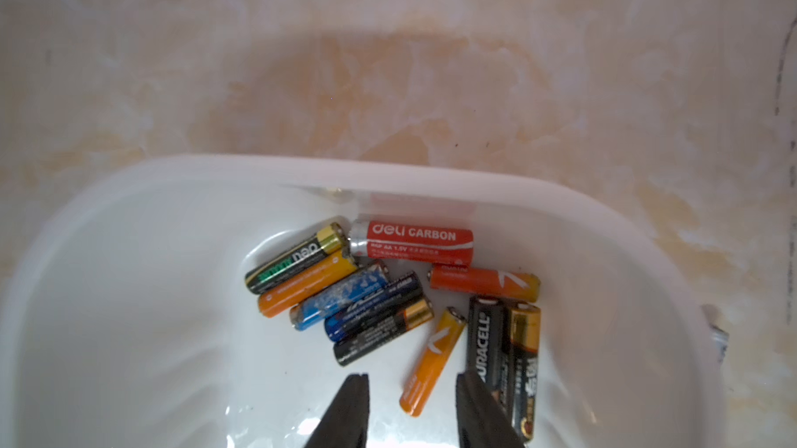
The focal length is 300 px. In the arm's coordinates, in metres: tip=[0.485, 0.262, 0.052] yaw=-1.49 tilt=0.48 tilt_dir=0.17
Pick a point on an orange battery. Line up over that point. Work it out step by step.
Orange battery: at (451, 324)
Where the gripper would land: (414, 354)
Error right in the image ≈ 0.016 m
Error up in the image ≈ 0.014 m
Image right, in the arm's axes = (cos(yaw), sin(yaw)) = (cos(-1.49), sin(-1.49)) = (0.081, -0.997)
Image up, in the arm's axes = (-sin(yaw), cos(yaw)) = (0.997, 0.081)
Move = error right · image right + error up · image up = 0.016 · (0.081, -0.997) + 0.014 · (0.997, 0.081) = (0.015, -0.015) m
Target = tip + move = (0.485, 0.262) + (0.015, -0.015) = (0.500, 0.247) m
Length of the move = √(0.015² + (-0.015)²) = 0.021 m
Lined up before the move (within 0.02 m)? 0.021 ≥ 0.02, so no
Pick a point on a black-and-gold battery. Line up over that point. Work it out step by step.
Black-and-gold battery: at (328, 240)
Where the gripper would land: (414, 354)
Error right in the image ≈ -0.034 m
Error up in the image ≈ 0.046 m
Image right, in the arm's axes = (cos(yaw), sin(yaw)) = (cos(-1.49), sin(-1.49)) = (0.081, -0.997)
Image up, in the arm's axes = (-sin(yaw), cos(yaw)) = (0.997, 0.081)
Move = error right · image right + error up · image up = -0.034 · (0.081, -0.997) + 0.046 · (0.997, 0.081) = (0.043, 0.038) m
Target = tip + move = (0.485, 0.262) + (0.043, 0.038) = (0.528, 0.300) m
Length of the move = √(0.043² + 0.038²) = 0.057 m
Lined up before the move (within 0.02 m)? 0.057 ≥ 0.02, so no
